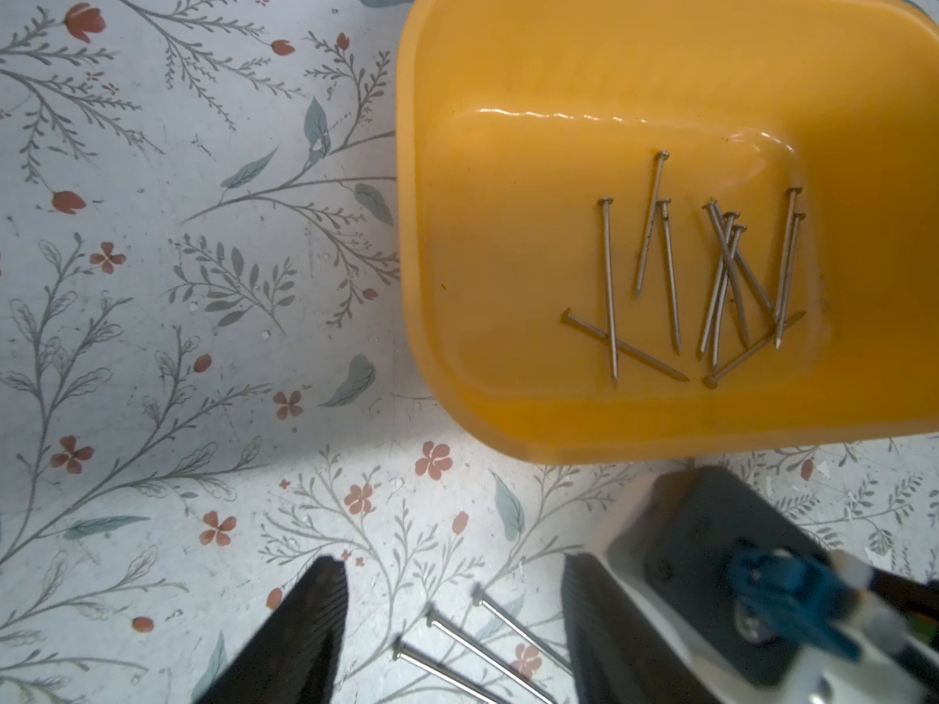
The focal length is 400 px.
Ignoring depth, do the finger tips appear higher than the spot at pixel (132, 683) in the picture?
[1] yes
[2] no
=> 1
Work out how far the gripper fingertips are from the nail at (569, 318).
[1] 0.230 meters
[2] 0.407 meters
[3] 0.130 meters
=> 3
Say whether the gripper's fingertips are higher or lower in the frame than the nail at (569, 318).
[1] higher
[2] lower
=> 2
